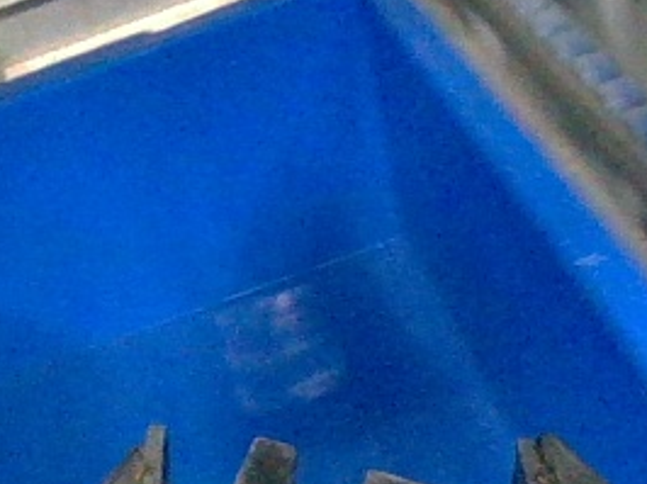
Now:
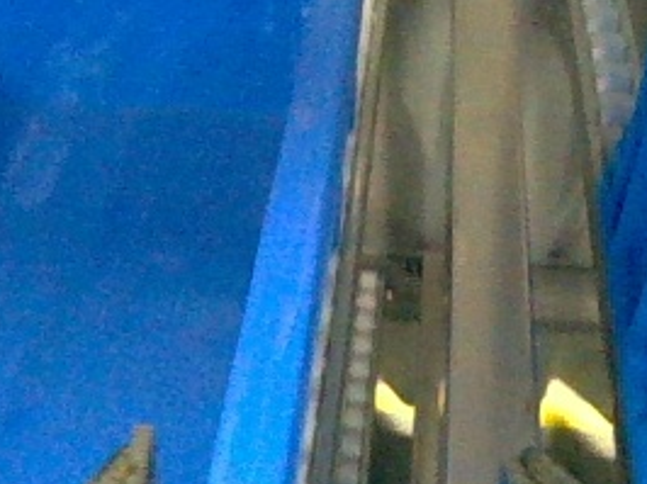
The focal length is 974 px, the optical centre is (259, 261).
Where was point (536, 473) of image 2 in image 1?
on the gripper
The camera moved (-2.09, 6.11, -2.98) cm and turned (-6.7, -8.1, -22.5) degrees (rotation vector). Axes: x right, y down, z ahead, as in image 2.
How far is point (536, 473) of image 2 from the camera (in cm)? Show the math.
Match in image 1: it moves with the camera, so can't triangulate
Estimated depth ≈ 9.4 cm
